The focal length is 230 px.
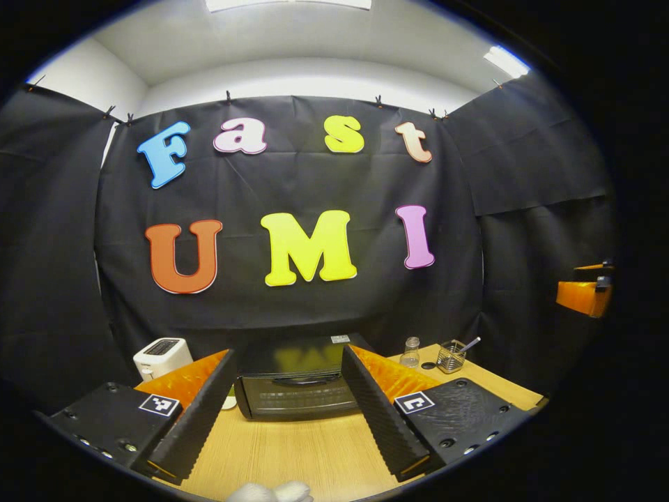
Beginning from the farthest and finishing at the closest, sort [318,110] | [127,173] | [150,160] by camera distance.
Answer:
1. [318,110]
2. [150,160]
3. [127,173]

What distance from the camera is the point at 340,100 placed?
0.893m

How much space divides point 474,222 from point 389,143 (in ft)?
1.931

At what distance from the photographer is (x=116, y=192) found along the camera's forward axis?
0.507 meters

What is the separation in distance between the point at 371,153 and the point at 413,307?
0.754 m

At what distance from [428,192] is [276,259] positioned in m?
0.725

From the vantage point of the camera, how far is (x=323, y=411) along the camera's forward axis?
377mm

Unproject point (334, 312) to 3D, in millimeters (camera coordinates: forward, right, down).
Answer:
(756, 7, 241)

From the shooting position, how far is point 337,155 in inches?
33.57

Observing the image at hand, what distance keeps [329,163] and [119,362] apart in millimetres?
1246

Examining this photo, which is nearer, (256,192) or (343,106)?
(256,192)

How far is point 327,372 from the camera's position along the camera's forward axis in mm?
365

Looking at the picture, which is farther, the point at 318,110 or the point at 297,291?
the point at 318,110

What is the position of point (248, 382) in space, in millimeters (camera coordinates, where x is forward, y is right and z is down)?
(332, -150, 287)

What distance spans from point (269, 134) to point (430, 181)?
740mm

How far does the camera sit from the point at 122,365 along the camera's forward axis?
0.438 metres

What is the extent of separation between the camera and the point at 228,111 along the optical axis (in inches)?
29.45

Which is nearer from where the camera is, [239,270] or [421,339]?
[239,270]

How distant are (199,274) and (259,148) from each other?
60.3 centimetres

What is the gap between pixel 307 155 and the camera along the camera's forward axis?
82.1 cm

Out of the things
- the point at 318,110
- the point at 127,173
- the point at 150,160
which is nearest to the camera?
the point at 127,173

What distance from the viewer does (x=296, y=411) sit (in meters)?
0.366

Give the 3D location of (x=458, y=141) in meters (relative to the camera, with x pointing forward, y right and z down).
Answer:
(0.990, 0.755, -0.695)
